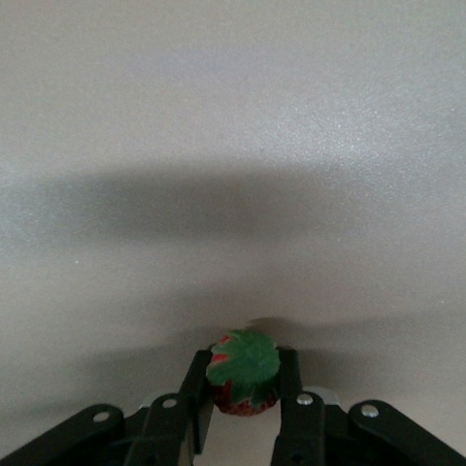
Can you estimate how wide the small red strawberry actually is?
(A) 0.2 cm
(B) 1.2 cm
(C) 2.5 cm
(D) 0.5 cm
(C)
